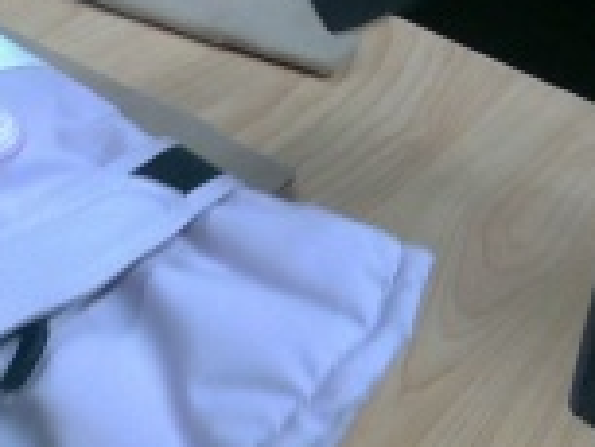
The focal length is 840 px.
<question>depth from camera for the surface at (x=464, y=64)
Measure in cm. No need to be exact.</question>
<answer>approximately 45 cm</answer>
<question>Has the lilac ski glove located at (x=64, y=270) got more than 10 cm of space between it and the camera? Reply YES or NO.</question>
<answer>YES</answer>
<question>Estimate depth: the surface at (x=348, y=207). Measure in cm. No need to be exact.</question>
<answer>approximately 33 cm</answer>
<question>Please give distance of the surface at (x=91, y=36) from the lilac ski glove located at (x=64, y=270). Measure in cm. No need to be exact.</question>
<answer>approximately 24 cm</answer>
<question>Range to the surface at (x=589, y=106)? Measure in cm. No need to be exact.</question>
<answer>approximately 45 cm</answer>
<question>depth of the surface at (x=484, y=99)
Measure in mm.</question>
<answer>approximately 426 mm</answer>
